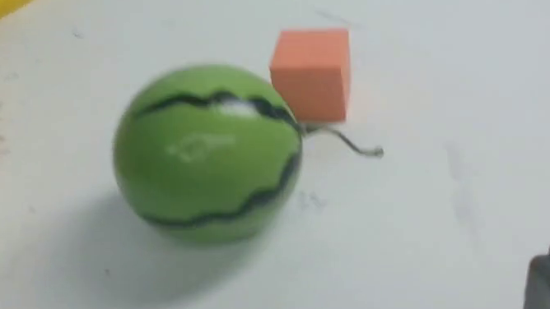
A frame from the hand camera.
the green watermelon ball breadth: 3 inches
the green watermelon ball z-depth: 11 inches
